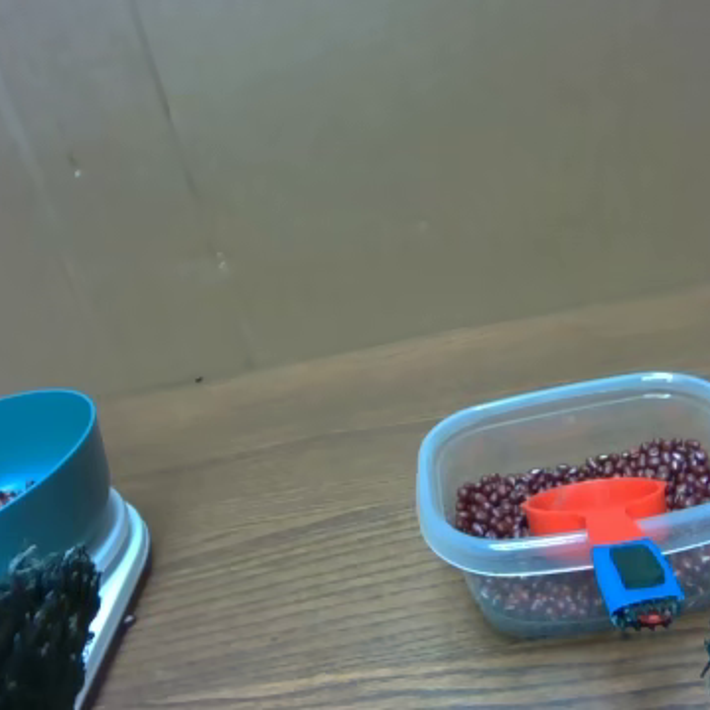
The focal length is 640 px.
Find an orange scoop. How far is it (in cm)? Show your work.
Position in the image: (598, 513)
Opposite edges: (528, 516), (665, 507)
Apparent span = √((665 - 528)² + (516 - 507)²) = 137 px
Physical span ≈ 6.0 cm
Depth = focal length · physical span / apparent span = 640 · 6.0 / 137 = 28.0 cm
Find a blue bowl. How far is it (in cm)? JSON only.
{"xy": [22, 440], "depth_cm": 42.8}
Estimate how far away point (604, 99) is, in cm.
54.5
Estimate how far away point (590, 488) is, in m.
0.321
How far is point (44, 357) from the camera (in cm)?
64.6
